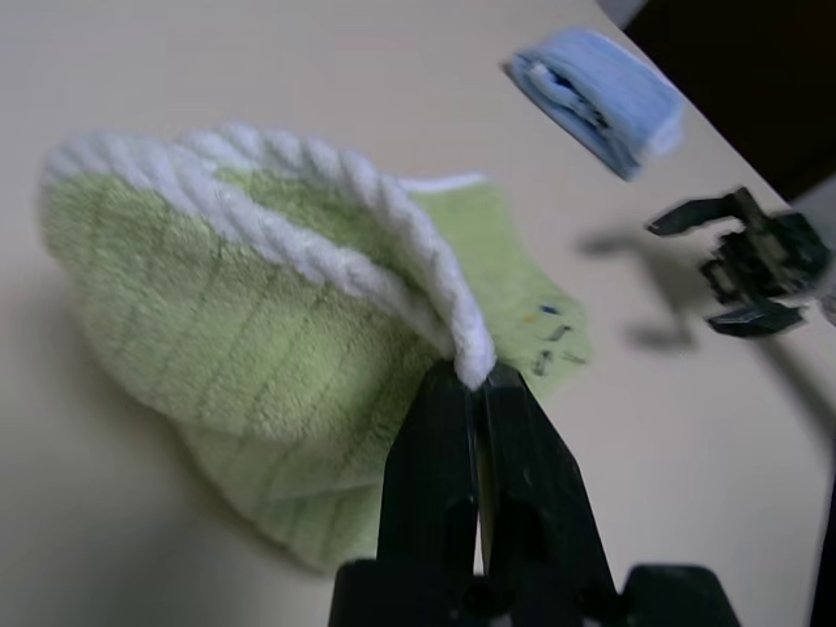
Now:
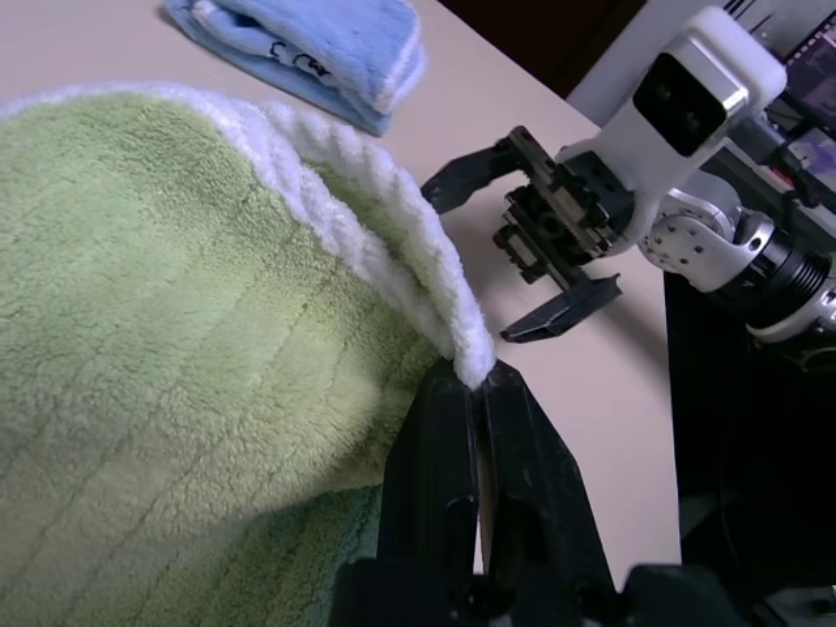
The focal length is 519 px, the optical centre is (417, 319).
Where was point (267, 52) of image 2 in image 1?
[570, 105]
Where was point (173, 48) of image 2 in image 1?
[508, 91]
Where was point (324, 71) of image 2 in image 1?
[607, 125]
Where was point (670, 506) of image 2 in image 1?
[814, 530]
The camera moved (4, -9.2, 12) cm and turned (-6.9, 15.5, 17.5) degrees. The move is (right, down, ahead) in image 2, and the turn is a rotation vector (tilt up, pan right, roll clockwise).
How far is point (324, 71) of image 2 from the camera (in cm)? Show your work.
In image 1: (607, 125)
Lens distortion: small
With the camera's turn undone = (607, 125) rotated by (6.9, -15.5, -17.5) degrees = (391, 33)
Disparity in x = 391 − 324 = 67 px
Pixels from centre = 391 − 417 = -26 px
Depth = (focal length × move right − pixels from centre × move ahead) / disparity = (519 × 4 − (-26) × 12) / 67 = (2076 − (-312)) / 67 = 2388 / 67 = 35.6 cm
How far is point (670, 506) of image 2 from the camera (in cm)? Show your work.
In image 1: (814, 530)
Lens distortion: small
With the camera's turn undone = (814, 530) rotated by (6.9, -15.5, -17.5) degrees = (647, 349)
Disparity in y = 349 − 506 = -157 px
Pixels from centre = 349 − 319 = 30 px
Depth = (focal length × move down − pixels from centre × move ahead) / disparity = (519 × (-9.2) − 30 × 12) / (-157) = (-4774.8 − 360) / (-157) = -5134.8 / (-157) = 32.7 cm
